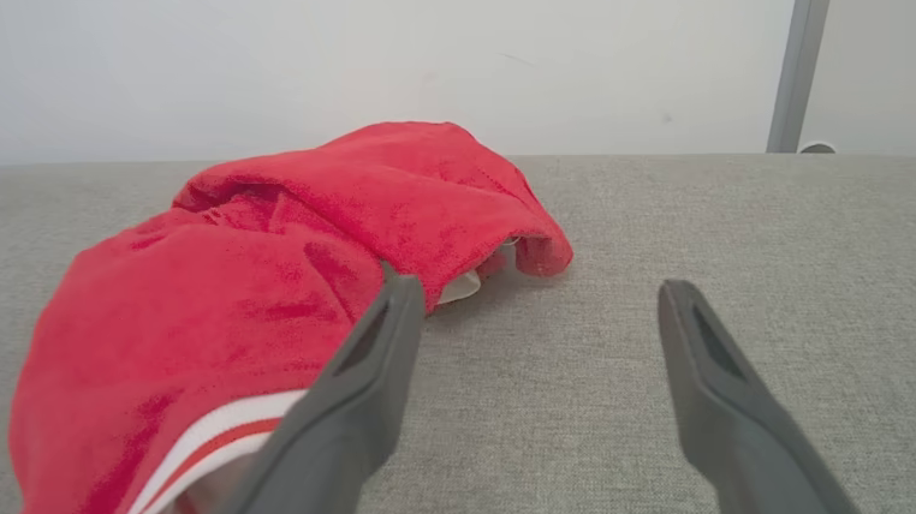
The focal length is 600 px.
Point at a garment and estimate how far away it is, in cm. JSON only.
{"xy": [204, 309], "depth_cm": 17.0}
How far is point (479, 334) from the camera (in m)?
0.248
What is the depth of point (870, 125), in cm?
58.8
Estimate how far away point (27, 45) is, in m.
0.507
